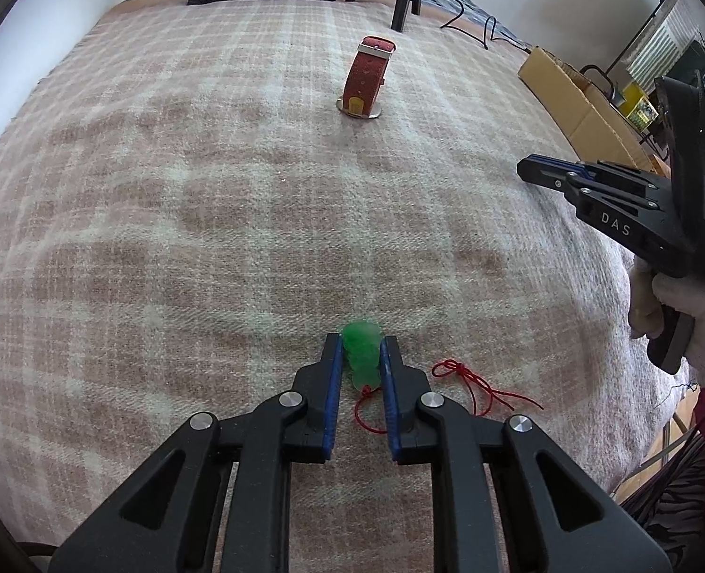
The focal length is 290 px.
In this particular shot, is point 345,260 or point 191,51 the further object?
point 191,51

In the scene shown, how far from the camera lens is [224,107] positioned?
149 millimetres

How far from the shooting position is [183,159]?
0.432 ft

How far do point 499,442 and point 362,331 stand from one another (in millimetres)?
74

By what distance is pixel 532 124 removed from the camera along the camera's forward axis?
9.30 inches

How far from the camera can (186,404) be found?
99 millimetres

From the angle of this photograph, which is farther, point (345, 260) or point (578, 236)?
point (578, 236)

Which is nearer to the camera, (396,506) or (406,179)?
(396,506)

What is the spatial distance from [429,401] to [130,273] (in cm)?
13.5

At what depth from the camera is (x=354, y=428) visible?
0.369ft

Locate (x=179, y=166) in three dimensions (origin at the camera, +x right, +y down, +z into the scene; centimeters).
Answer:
(-9.6, -6.4, 13.0)

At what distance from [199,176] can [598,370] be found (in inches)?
11.32

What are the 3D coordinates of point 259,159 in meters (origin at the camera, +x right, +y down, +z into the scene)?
(-0.051, -0.068, 0.142)

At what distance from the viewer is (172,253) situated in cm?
11.6

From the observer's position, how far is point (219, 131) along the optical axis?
0.467 feet

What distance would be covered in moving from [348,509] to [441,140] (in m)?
0.226

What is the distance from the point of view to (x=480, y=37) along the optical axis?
0.339m
